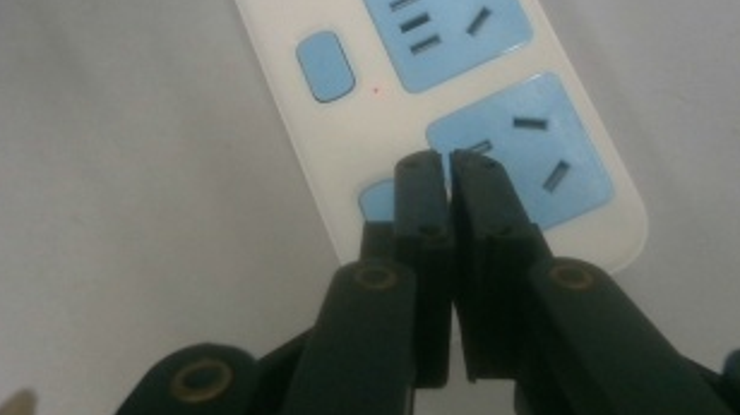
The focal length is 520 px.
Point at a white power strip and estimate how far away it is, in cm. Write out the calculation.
Pixel: (412, 53)
Edges: (284, 118), (543, 13)
Span in pixels = √((543 − 284)² + (118 − 13)²) = 279 px
Actual span ≈ 6.9 cm
Distance = focal length × actual span ÷ span in pixels = 520 × 6.9 ÷ 279 = 12.9 cm
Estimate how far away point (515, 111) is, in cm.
12.4
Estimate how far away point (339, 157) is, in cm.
12.9
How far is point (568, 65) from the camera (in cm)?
12.4
